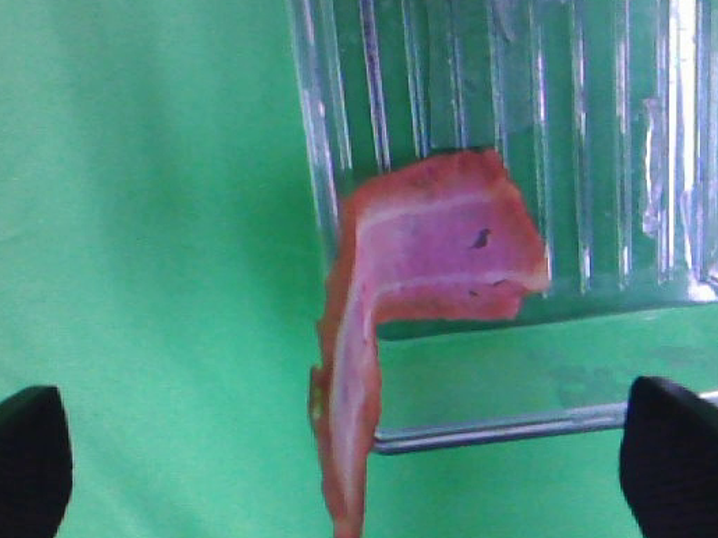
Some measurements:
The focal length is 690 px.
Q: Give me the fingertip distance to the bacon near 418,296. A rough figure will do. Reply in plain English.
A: It's 82 millimeters.
